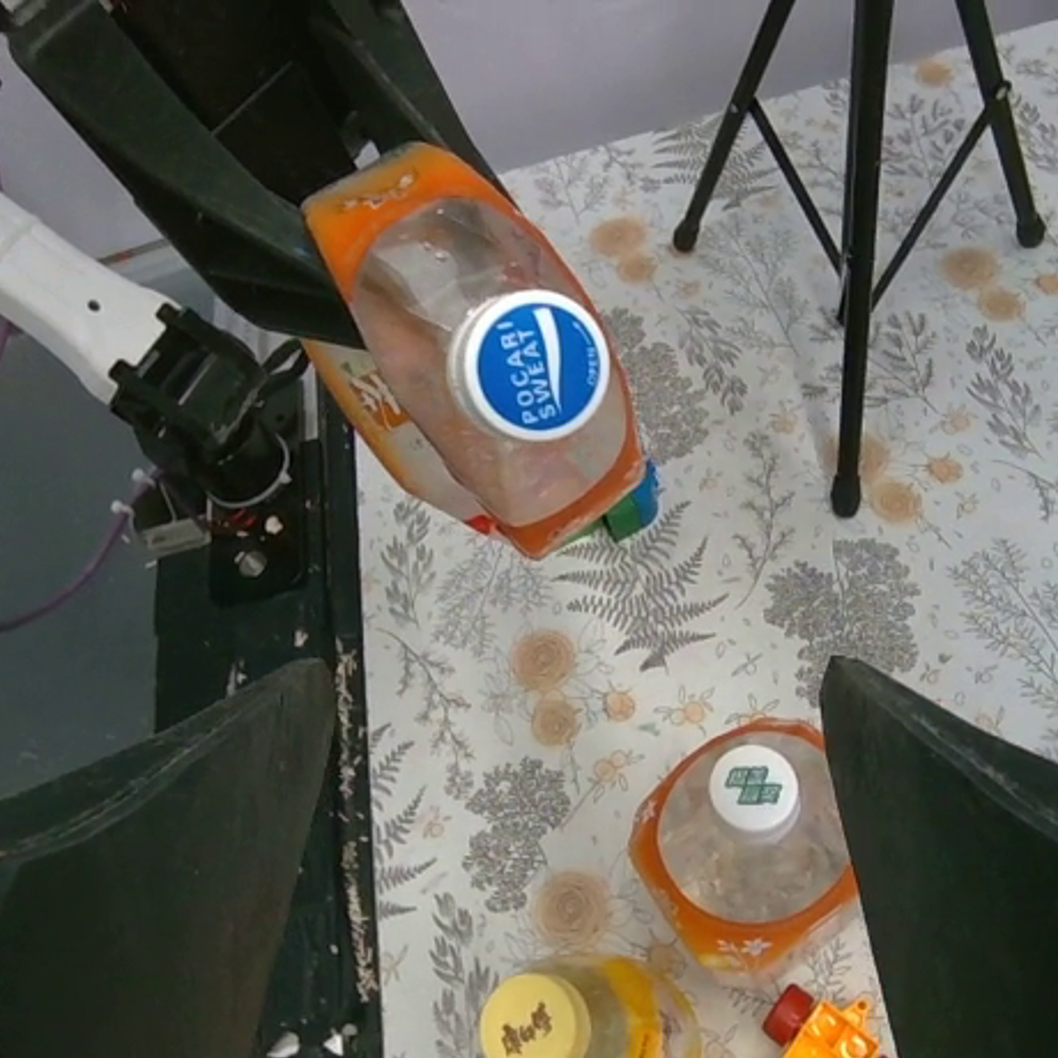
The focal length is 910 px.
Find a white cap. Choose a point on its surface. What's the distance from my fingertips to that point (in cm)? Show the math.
Where the fingertips would meet: pixel (576, 678), depth ≈ 14.9 cm
White cap: pixel (755, 783), depth ≈ 29.5 cm
Ahead = object depth − fingertip depth = 29.5 − 14.9 = 14.6 cm
Right of the fingertips ≈ 5.7 cm
Down from the fingertips ≈ 5.3 cm
Total distance = √(ahead² + right² + down²) = √(14.6² + 5.7² + 5.3²) = 16.5 cm
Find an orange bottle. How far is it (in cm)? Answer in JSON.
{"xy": [488, 403], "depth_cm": 17.4}
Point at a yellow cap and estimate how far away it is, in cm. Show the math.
Pixel: (534, 1013)
Edges: (481, 1031), (589, 1031)
Apparent span = 589 − 481 = 108 px
Actual span ≈ 3.1 cm
Depth = focal length × actual span ÷ apparent span = 910 × 3.1 ÷ 108 = 26.1 cm
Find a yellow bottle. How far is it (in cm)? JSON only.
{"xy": [587, 1029], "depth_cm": 26.2}
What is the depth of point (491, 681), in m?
0.55
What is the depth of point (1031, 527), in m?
0.54
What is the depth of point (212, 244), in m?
0.25
